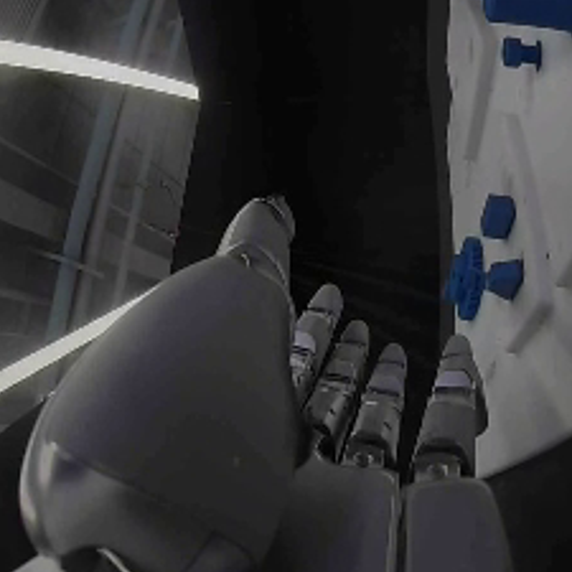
quick q: point [21, 143] farther from cam than point [504, 181]?

Yes.

Answer this for the image: point [26, 11] closer to the camera than point [494, 217]?

No.

If I'm looking through this camera, how far away is point [36, 156], in meters?

1.82

How much distance separates the camera from point [16, 326], in meters?

1.85

Estimate the distance that separates point [504, 181] and point [494, 217]. I need it in meters.

0.03

So how far is point [36, 156] from point [16, 326], in meters?

0.94

Not the pixel distance, the real one: how far is point [26, 11] from point [29, 245], in meters?

1.35

What distance is point [29, 245] from the camera at, in meters?

1.87

